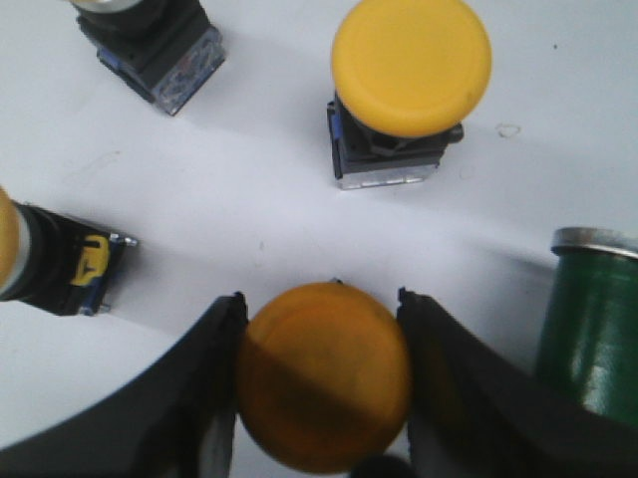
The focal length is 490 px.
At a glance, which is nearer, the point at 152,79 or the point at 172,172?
the point at 152,79

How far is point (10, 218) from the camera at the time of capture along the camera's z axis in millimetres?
116

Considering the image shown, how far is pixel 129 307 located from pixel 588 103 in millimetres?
194

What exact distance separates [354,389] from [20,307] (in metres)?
0.145

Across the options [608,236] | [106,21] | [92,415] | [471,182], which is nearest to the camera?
[92,415]

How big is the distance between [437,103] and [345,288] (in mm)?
48

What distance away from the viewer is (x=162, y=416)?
0.227 feet

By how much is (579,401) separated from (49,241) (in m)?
0.144

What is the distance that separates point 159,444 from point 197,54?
0.485ft

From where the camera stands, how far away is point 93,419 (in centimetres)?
7.0

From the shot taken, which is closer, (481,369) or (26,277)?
(481,369)

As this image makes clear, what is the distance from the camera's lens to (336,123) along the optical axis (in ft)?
0.535

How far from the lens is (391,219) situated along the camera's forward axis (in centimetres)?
18.7

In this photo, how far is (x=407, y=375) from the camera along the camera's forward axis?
10.6cm

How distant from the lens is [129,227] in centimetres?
18.9

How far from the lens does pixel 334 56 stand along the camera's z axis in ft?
0.393

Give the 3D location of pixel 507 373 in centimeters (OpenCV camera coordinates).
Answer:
(3.2, 2.7, 8.4)

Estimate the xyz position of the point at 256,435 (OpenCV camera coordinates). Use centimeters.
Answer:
(-1.3, 4.6, 10.3)

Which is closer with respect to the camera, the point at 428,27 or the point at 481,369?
the point at 481,369

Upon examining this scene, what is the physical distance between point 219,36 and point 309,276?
0.317 ft

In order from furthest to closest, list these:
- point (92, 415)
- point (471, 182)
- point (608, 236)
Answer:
point (471, 182)
point (608, 236)
point (92, 415)

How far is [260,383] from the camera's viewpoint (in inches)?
4.10

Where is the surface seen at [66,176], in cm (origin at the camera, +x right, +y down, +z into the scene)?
(-9.9, -1.6, 19.2)
